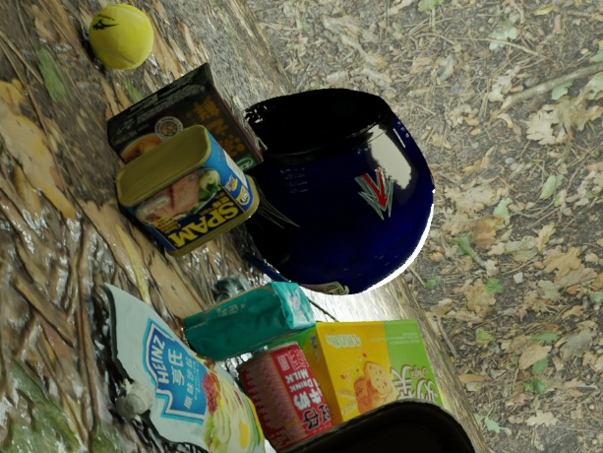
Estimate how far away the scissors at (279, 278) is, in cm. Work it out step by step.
Edge pixels: (244, 253), (336, 320)
True size across the line of sight ≈ 14.1 cm
Size in pixels = √((336 - 244)² + (320 - 253)²) = 114 px
Focal length ≈ 900 px
Distance from the camera = focal length · true size / size in pixels = 900 · 14.1 / 114 = 111.3 cm
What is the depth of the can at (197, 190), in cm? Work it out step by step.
Edge pixels: (133, 219), (233, 160)
True size across the line of sight ≈ 10.4 cm
Size in pixels = √((233 - 133)² + (219 - 160)²) = 116 px
Distance from the camera = focal length · true size / size in pixels = 900 · 10.4 / 116 = 80.7 cm
